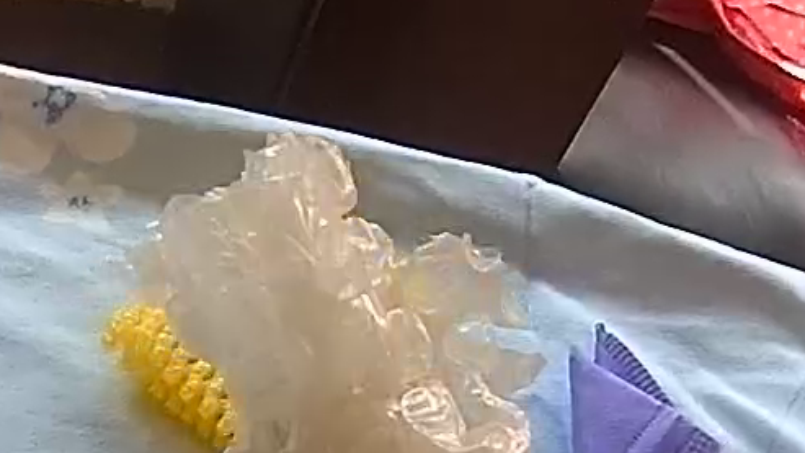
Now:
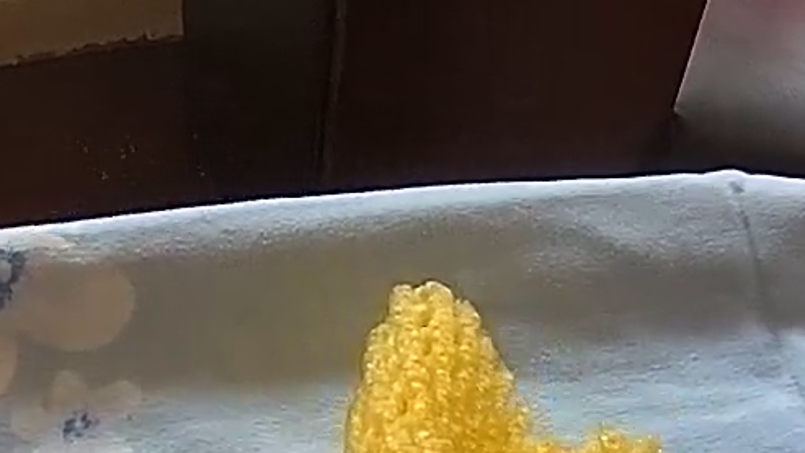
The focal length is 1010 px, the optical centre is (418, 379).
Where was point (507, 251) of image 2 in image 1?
[365, 178]
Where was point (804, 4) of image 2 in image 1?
[704, 116]
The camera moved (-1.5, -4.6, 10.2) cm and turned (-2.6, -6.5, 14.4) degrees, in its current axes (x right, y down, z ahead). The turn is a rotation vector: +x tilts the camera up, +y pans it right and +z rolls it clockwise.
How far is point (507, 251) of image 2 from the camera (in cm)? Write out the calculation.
Same point in image 1: (365, 178)
Lens distortion: small
With the camera's turn undone = (365, 178) rotated by (2.6, 6.5, -14.4) degrees = (424, 136)
Shift in y = 136 - 251 = -115 px
Pixels from centre = 136 - 379 = -243 px
Depth = (focal length * move down - pixels from centre * move ahead) / shift = (1010 * (-4.6) - (-243) * 10.2) / (-115) = (-4646 - (-2478.6)) / (-115) = -2167.4 / (-115) = 18.8 cm
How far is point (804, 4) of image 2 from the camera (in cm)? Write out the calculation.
Same point in image 1: (704, 116)
Lens distortion: too large to triangulate
Estimated depth ~ 59.5 cm
